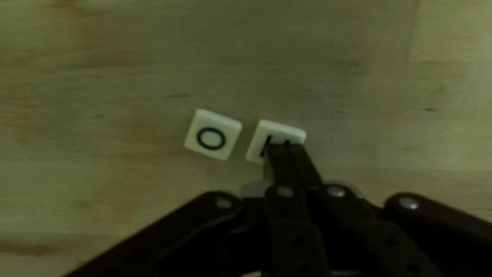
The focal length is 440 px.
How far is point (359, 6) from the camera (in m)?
0.140
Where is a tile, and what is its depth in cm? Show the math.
Location: (214, 129)
Opposite edges: (190, 127), (235, 142)
Span in pixels = sqrt((235 - 190)^2 + (142 - 127)^2) = 47 px
Actual span ≈ 1.9 cm
Depth = focal length * actual span / span in pixels = 440 * 1.9 / 47 = 17.8 cm
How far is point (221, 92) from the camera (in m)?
0.165
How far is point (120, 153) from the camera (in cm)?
18.9
